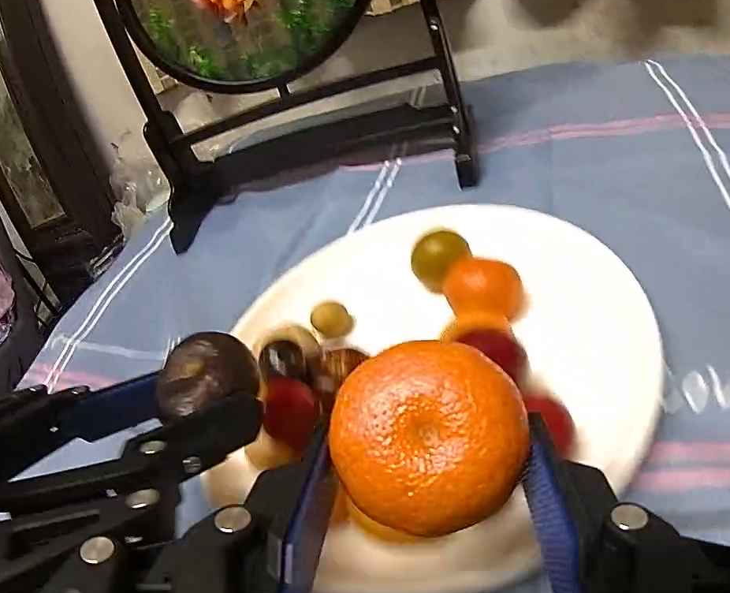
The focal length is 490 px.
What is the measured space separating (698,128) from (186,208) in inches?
21.83

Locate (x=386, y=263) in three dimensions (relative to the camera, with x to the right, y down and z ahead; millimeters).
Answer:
(15, -23, 338)

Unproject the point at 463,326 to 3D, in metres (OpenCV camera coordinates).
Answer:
(0.044, 0.014, 0.213)

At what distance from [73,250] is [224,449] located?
173.4cm

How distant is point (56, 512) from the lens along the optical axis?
0.09 m

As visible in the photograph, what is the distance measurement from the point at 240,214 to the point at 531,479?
0.48 meters

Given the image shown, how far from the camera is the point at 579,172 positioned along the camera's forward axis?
358 mm

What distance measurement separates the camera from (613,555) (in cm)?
6.3

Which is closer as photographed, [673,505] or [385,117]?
[673,505]

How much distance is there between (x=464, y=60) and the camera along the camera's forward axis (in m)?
0.99

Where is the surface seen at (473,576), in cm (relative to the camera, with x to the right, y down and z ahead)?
(3.7, 10.2, 15.3)

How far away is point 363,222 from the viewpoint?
16.95 inches

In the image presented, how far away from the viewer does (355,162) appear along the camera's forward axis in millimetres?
533

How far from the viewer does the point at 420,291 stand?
0.32m

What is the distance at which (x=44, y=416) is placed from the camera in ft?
0.49

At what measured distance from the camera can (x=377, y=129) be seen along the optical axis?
18.85 inches

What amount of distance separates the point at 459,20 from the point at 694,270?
0.91 m

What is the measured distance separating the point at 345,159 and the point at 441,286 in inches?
11.53

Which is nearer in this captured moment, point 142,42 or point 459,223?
point 459,223

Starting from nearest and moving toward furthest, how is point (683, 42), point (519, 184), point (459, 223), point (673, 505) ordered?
point (673, 505), point (459, 223), point (519, 184), point (683, 42)

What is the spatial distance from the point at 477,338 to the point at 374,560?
4.34 inches

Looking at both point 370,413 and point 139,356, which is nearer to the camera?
point 370,413

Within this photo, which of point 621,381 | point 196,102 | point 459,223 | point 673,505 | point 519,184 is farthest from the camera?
point 196,102
